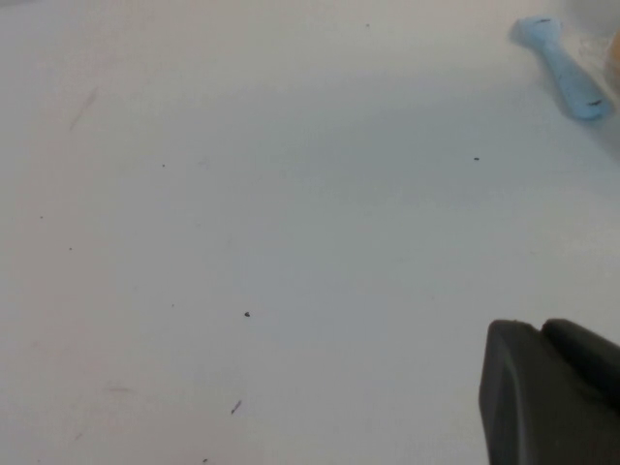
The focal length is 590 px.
Q: How far back from the lens is point (x=91, y=283)? Measure in centimeters.
A: 32.9 cm
Q: depth of point (x=273, y=270)
Measure in centimeters.
A: 31.6 cm
Q: Find the depth of point (x=550, y=85). Measure in centimeters.
A: 38.7 cm
Q: Which sits in front relative to the camera, point (x=410, y=69) or point (x=264, y=238)?
A: point (x=264, y=238)
Q: How far is point (x=91, y=283) away from point (x=410, y=69)? Measure in centimeters.
A: 25.6 cm
Q: Give me the direct distance from point (x=550, y=85) to point (x=273, y=270). Measure in centimeters.
A: 22.3 cm
Q: depth of point (x=144, y=203)
Measure in centimeters.
A: 36.4 cm
